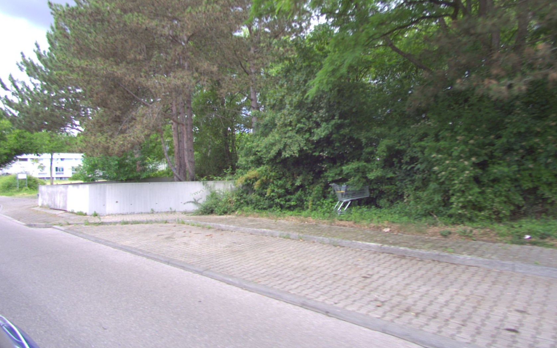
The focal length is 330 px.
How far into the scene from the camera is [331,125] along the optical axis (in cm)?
959

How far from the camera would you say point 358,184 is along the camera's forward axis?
10.2 metres

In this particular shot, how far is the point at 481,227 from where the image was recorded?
661 cm

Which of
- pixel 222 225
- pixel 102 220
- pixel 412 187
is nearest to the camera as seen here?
pixel 412 187

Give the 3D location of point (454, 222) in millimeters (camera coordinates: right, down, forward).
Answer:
(3852, 1027, 7154)

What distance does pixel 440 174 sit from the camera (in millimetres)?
7417

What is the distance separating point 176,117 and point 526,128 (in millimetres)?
11282

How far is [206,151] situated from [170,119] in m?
11.1

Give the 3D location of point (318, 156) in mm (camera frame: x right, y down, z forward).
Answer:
(1270, -533, 10588)

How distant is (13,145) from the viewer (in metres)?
45.1

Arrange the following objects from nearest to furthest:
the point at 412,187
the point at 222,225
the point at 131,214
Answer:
the point at 412,187 < the point at 222,225 < the point at 131,214

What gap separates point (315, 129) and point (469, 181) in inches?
164

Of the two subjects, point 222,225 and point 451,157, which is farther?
point 222,225

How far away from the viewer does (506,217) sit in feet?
22.2

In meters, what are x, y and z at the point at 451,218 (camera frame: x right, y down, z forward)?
(3.88, 0.98, 7.35)

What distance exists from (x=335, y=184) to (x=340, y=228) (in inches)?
62.2

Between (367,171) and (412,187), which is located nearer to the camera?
(412,187)

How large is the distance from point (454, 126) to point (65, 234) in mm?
10439

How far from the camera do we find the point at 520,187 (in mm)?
6734

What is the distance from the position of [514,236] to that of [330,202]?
4975 mm

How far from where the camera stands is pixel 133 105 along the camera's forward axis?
13.6m

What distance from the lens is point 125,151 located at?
35.1 feet

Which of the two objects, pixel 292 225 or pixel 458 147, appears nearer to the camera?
pixel 458 147
